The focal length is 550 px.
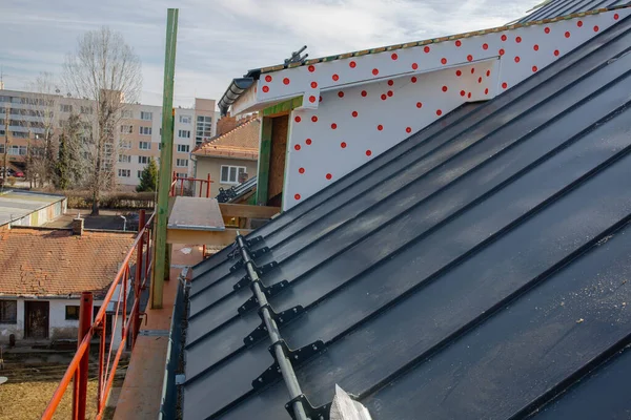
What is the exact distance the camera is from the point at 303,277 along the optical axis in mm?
3916

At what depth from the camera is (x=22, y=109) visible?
245 ft

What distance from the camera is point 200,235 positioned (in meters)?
6.29

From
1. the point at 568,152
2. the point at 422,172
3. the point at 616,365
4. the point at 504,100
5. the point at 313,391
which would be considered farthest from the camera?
the point at 504,100

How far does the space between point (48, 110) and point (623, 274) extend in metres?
65.5

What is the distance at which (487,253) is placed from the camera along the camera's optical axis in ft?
9.76

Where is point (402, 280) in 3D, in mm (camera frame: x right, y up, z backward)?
(496, -406, -3158)

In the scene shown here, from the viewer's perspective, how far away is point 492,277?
272 centimetres

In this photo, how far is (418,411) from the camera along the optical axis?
2.04 meters

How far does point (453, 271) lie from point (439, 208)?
3.27ft

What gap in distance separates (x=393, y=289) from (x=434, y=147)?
2848mm

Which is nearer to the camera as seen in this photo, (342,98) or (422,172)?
(422,172)

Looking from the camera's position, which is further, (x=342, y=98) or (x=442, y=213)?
(x=342, y=98)

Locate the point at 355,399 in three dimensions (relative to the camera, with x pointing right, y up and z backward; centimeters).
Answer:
(17, -77, -225)

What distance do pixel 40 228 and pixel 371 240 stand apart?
28411mm

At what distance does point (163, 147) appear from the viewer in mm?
6109

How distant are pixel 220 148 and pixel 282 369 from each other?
33.3 metres

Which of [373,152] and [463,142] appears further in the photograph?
[373,152]

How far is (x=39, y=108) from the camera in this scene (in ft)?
202

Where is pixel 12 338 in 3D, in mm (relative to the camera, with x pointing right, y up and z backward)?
(-13647, -5794, -24828)

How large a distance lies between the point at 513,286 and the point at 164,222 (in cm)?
452

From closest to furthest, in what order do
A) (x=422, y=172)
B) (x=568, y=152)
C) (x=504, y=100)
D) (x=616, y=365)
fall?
(x=616, y=365)
(x=568, y=152)
(x=422, y=172)
(x=504, y=100)

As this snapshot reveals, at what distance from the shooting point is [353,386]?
237 centimetres
